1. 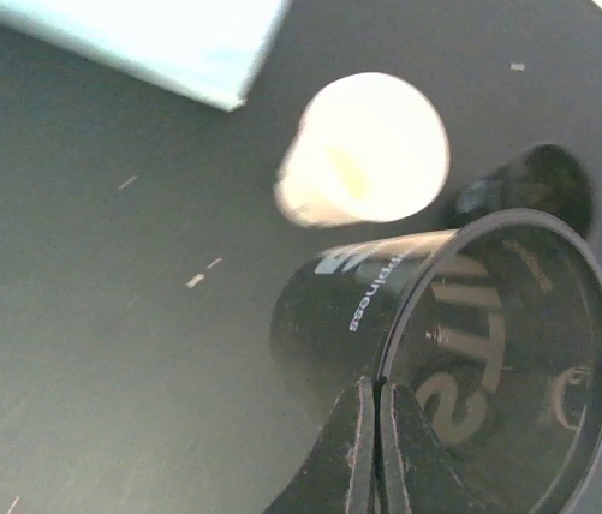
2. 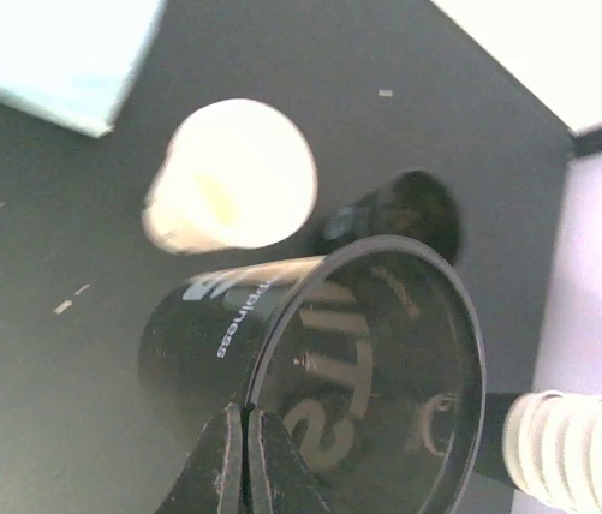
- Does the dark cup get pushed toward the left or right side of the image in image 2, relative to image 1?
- Left
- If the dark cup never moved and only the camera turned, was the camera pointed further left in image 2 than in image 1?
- No
